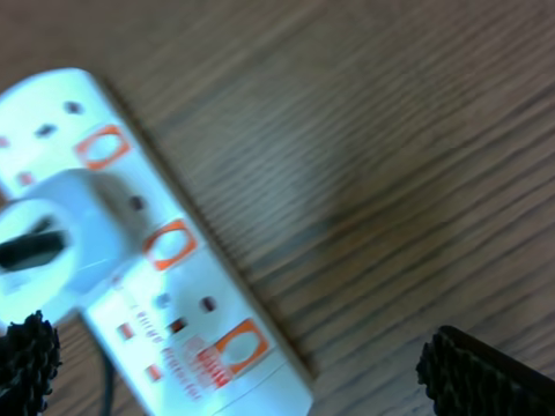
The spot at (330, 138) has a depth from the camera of 18.5 cm.
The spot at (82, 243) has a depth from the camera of 13.5 cm.
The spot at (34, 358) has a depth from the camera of 7.9 cm.
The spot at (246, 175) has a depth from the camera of 18.9 cm.
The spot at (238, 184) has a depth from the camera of 18.9 cm.
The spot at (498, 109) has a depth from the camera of 17.8 cm.
